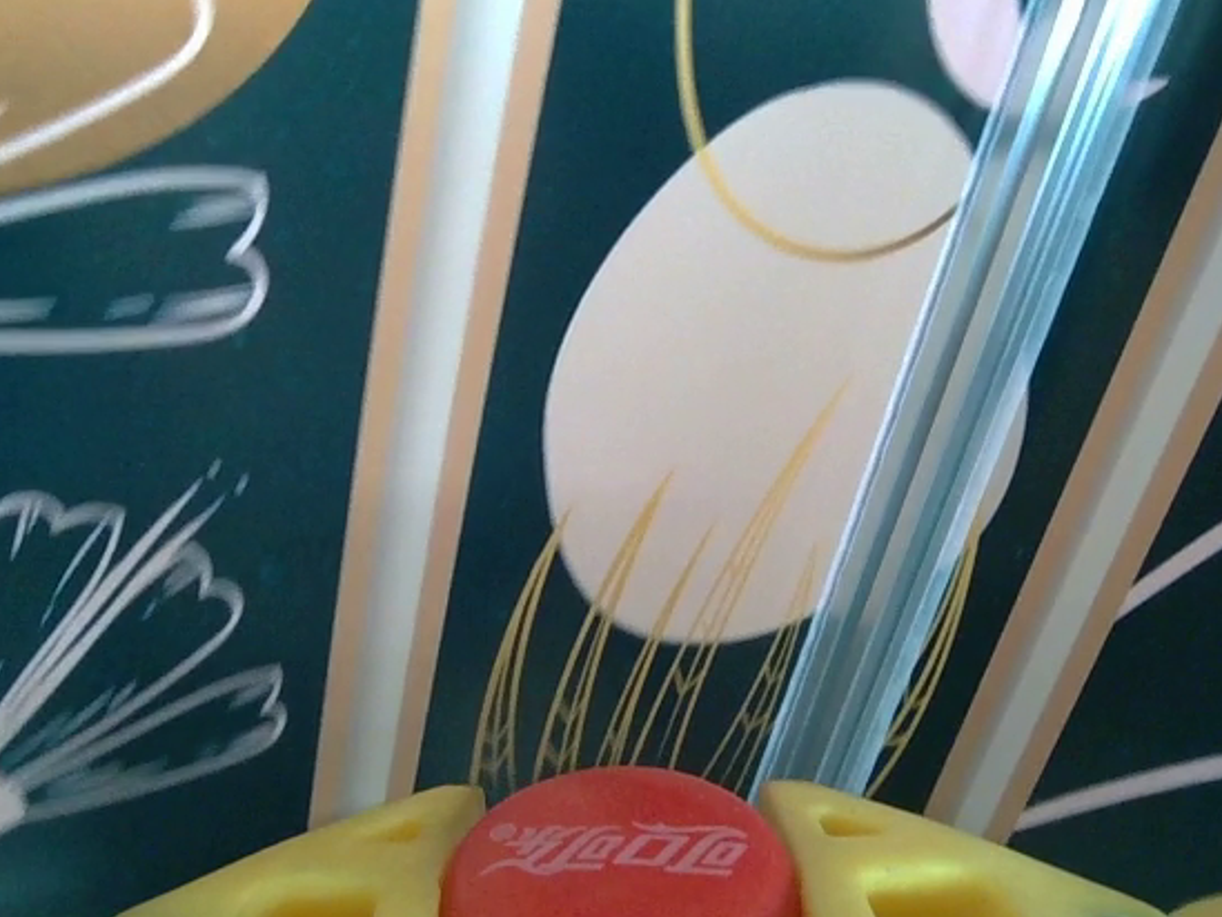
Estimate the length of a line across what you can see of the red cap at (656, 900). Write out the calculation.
Actual size: about 2.8 cm
Opposite edges: (444, 900), (797, 900)
Size in the image = 797 - 444 = 353 px
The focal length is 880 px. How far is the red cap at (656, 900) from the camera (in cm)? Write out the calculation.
Depth = focal length * actual size / size in the image = 880 * 2.8 / 353 = 7.0 cm
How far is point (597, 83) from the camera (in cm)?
28.1
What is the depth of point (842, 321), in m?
0.38
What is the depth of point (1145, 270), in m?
0.36
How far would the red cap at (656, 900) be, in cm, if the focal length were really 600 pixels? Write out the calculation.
Depth = focal length * actual size / size in the image = 600 * 2.8 / 353 = 4.8 cm
